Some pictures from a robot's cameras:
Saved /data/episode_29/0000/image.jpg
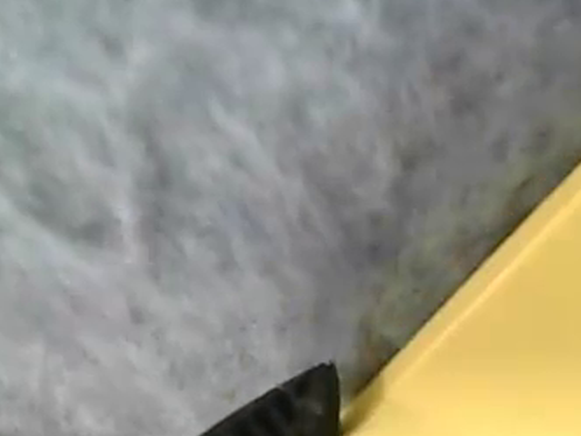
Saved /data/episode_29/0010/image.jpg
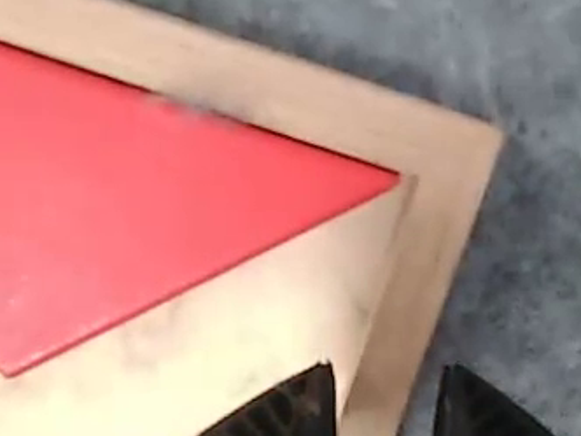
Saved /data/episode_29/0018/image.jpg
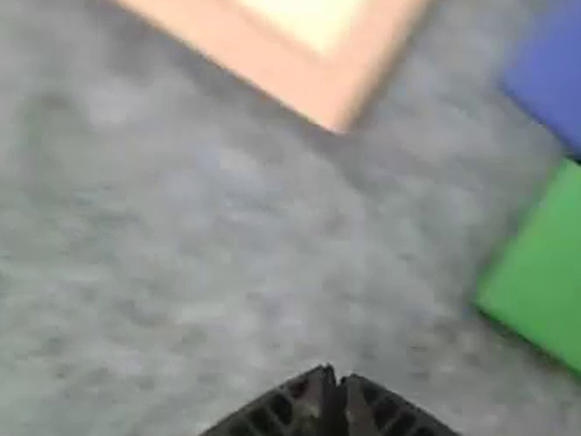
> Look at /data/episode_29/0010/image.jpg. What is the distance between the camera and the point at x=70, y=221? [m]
0.12
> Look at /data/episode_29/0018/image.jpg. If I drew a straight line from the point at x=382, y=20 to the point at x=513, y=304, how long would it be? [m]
0.06
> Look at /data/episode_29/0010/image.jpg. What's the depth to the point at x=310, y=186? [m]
0.12
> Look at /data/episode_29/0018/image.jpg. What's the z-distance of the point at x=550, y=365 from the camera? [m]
0.17
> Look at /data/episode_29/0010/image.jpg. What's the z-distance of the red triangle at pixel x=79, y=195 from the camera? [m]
0.12
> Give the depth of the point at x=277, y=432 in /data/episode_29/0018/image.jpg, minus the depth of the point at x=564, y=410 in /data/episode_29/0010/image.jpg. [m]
-0.02
